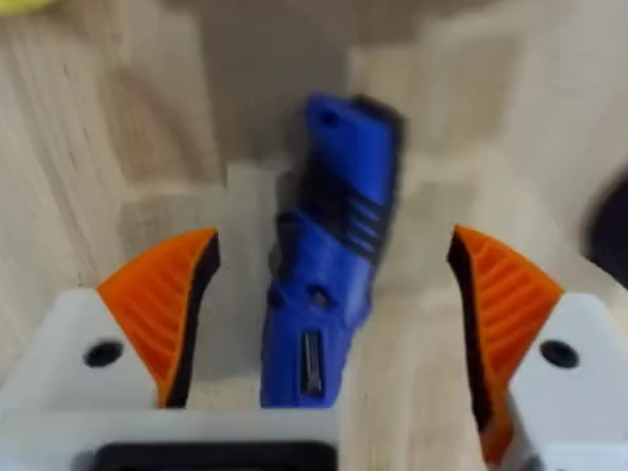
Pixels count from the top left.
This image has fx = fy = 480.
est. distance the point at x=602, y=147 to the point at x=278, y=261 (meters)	0.188
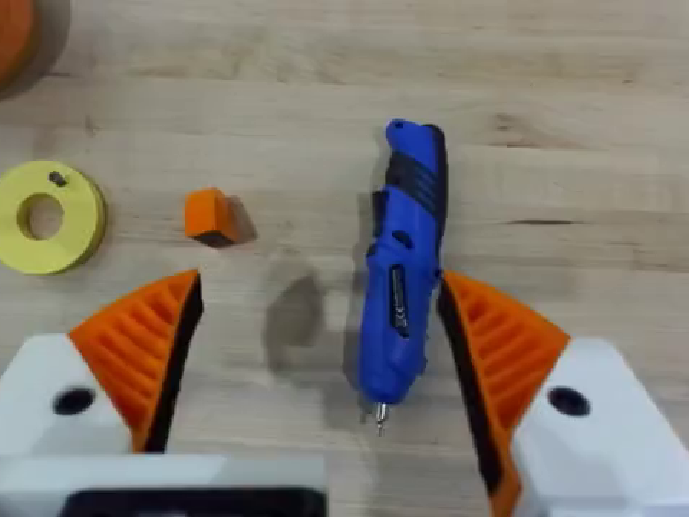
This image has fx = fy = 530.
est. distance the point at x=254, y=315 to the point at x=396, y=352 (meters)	0.117
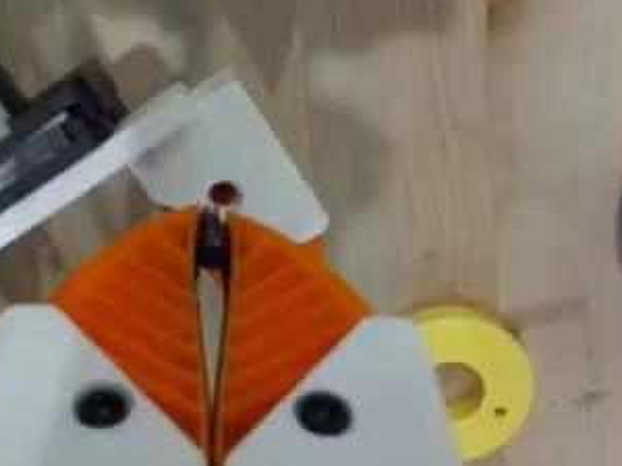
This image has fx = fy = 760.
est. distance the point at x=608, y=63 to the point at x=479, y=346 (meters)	0.159
